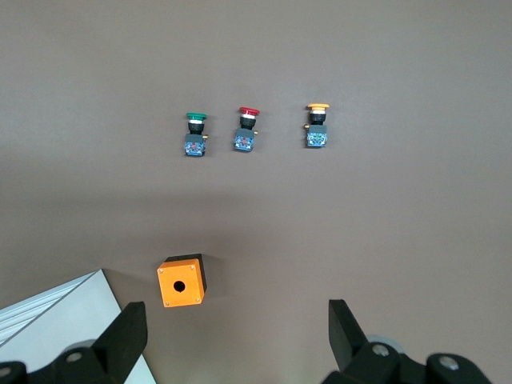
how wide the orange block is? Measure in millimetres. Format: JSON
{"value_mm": 82}

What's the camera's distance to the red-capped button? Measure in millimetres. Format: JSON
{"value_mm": 565}

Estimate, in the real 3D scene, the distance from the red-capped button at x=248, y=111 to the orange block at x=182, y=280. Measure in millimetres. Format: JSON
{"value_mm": 335}

